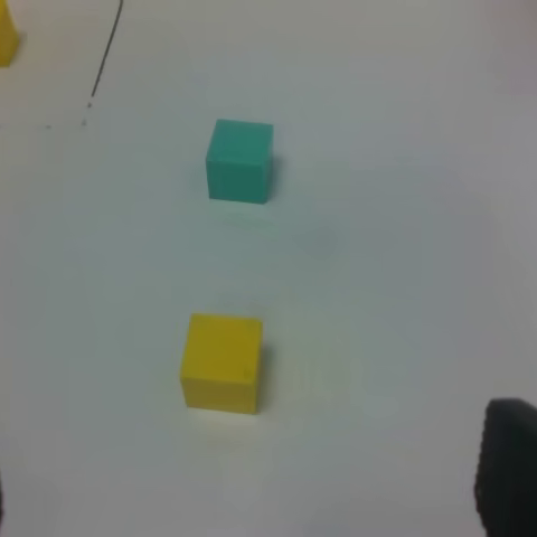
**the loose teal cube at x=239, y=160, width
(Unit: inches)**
1.6 inches

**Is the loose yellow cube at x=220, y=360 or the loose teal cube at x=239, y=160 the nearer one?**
The loose yellow cube

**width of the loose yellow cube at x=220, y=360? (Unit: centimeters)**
3.8 centimeters

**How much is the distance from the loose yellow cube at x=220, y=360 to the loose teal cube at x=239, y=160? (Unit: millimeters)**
140 millimeters

